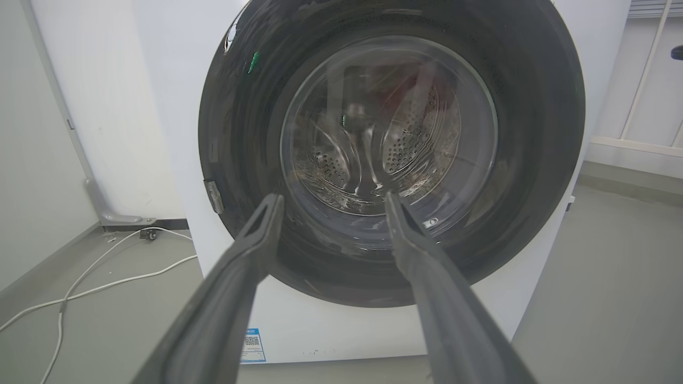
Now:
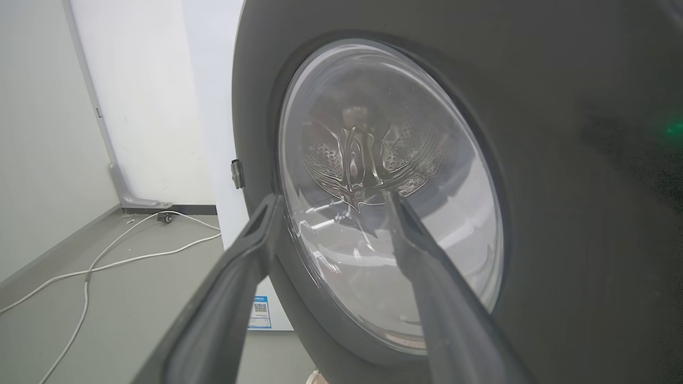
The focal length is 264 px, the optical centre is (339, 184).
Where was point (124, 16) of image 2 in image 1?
[91, 17]
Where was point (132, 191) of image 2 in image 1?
[112, 207]
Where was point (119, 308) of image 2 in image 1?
[96, 341]
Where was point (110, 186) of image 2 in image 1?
[88, 203]
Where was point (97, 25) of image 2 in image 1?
[63, 29]
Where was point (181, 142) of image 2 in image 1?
[161, 152]
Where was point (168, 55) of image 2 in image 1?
[142, 58]
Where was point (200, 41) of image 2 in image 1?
[153, 31]
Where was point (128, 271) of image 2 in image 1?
[107, 298]
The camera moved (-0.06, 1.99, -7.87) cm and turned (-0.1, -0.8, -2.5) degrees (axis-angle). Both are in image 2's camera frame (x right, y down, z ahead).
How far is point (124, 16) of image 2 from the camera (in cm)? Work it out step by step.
Same point in image 1: (91, 17)
Lens distortion: too large to triangulate
Depth ≈ 84.9 cm
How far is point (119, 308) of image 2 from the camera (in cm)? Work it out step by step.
Same point in image 1: (96, 341)
Lens distortion: too large to triangulate
Depth ≈ 72.2 cm
